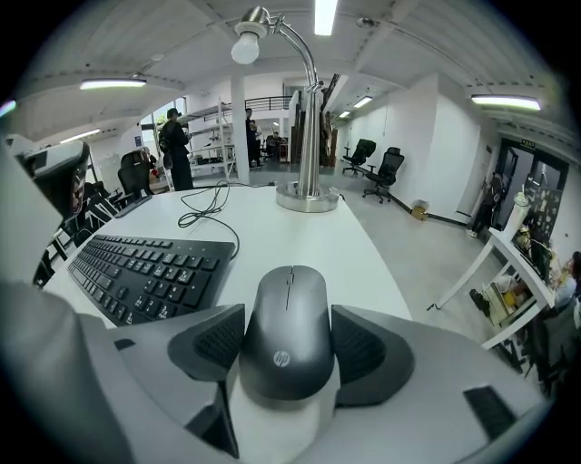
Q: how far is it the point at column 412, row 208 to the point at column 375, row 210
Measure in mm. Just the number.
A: 929
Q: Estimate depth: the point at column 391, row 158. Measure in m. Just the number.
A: 2.299
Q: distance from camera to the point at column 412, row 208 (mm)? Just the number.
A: 2216
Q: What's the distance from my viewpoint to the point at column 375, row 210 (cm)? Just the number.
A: 228.7
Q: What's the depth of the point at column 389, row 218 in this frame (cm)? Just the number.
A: 208.2
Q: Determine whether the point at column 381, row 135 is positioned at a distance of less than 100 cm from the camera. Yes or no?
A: no
